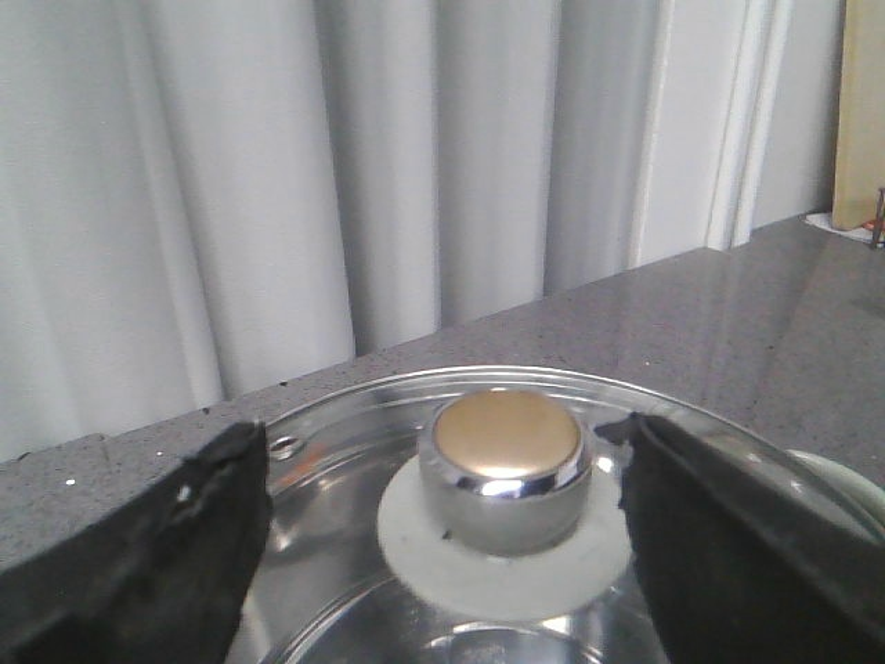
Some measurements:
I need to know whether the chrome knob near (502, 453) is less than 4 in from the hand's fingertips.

Yes.

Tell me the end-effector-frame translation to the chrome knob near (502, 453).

Right by 0.6 in, then down by 0.8 in, then forward by 1.8 in.

